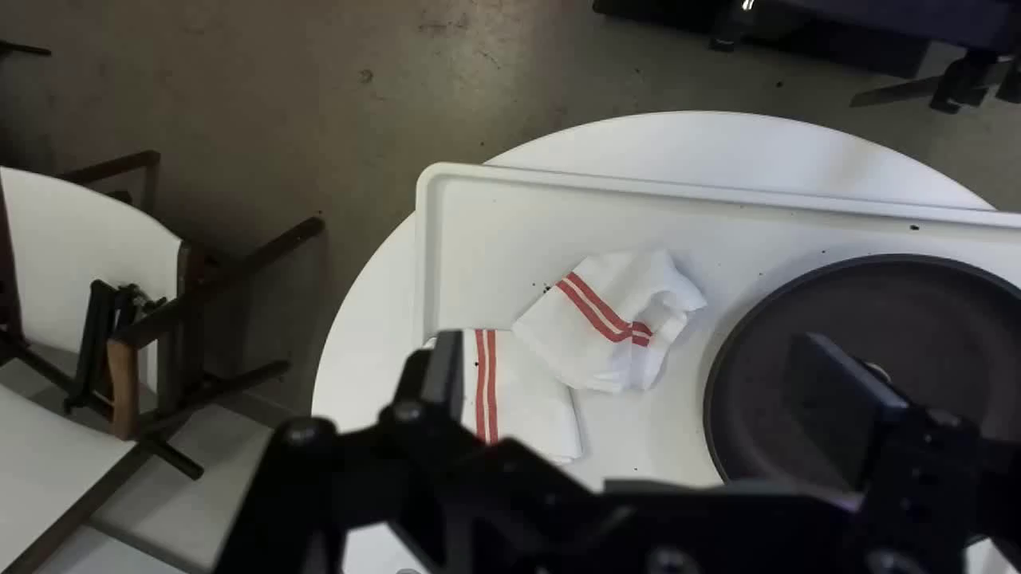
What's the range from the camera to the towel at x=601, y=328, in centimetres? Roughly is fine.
60 centimetres
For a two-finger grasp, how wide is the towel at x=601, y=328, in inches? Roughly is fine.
7 inches
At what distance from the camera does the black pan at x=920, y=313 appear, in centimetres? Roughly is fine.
56 centimetres
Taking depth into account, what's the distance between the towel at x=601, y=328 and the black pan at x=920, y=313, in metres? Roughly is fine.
0.30 metres
